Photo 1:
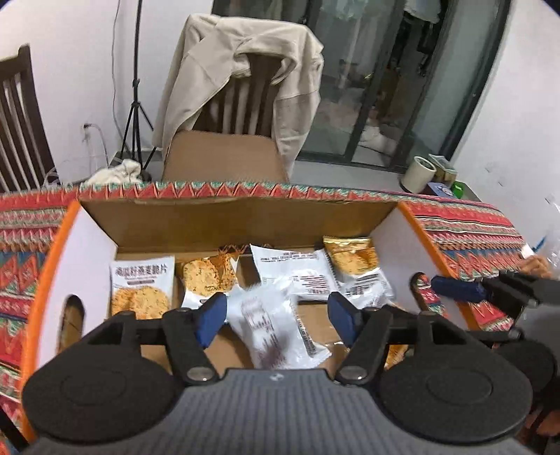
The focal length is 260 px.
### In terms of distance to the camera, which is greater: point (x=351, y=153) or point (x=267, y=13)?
Point (x=351, y=153).

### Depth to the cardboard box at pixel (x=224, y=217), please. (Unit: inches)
9.0 inches.

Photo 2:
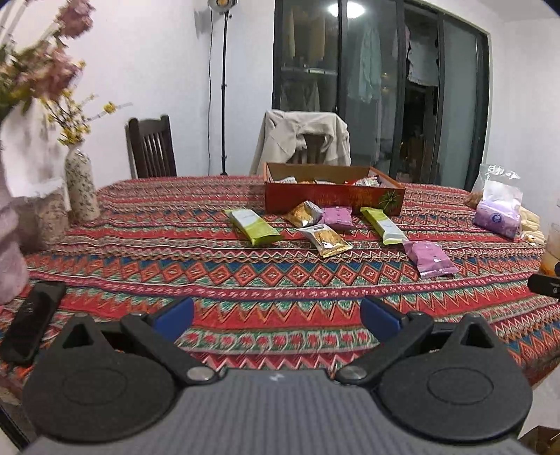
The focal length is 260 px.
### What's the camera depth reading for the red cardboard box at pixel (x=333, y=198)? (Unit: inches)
21.8 inches.

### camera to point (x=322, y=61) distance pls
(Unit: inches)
74.2 inches.

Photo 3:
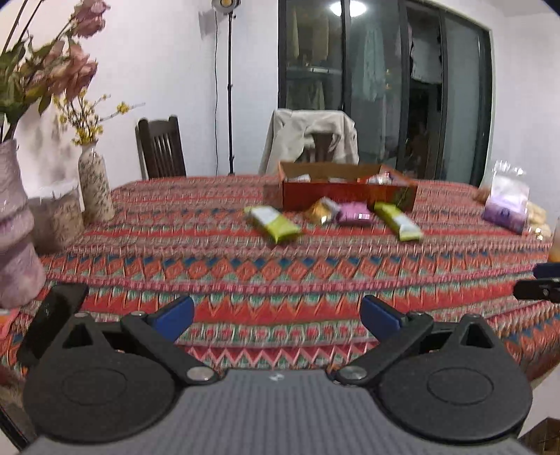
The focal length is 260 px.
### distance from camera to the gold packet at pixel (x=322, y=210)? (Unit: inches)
20.4 inches.

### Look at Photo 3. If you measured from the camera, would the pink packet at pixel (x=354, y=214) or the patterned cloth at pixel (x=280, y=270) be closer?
The patterned cloth.

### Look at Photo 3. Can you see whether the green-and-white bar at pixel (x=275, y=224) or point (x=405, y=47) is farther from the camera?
Point (x=405, y=47).

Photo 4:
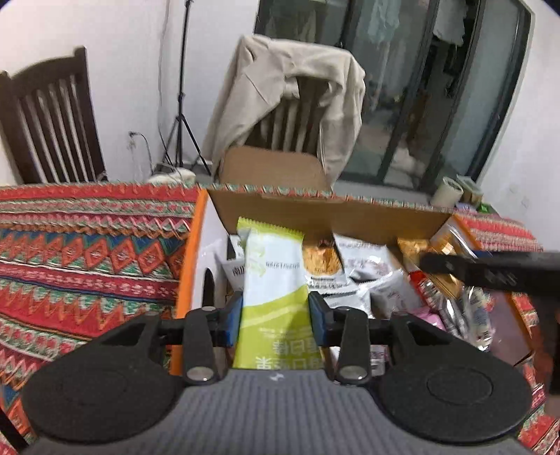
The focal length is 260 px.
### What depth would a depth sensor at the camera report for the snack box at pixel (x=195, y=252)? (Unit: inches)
7.4 inches.

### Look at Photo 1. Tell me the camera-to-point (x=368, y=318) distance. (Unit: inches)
3.7 inches.

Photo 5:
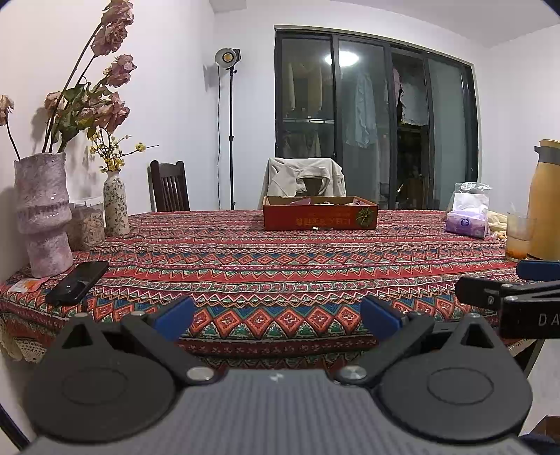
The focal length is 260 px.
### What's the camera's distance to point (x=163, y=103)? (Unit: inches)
45.5 inches.

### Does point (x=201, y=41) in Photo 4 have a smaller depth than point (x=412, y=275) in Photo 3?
No.

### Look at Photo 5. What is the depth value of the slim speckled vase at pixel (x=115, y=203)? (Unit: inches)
25.1 inches.

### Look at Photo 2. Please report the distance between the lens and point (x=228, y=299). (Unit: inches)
12.2 inches.

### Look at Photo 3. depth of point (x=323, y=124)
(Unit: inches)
54.7 inches.

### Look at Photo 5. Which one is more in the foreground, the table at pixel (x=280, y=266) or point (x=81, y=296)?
Point (x=81, y=296).

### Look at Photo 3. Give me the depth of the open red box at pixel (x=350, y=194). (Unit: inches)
22.1 inches.

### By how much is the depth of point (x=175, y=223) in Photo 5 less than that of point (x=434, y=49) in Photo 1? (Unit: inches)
21.4 inches.

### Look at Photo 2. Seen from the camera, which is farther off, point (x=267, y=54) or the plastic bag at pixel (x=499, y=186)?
Point (x=267, y=54).

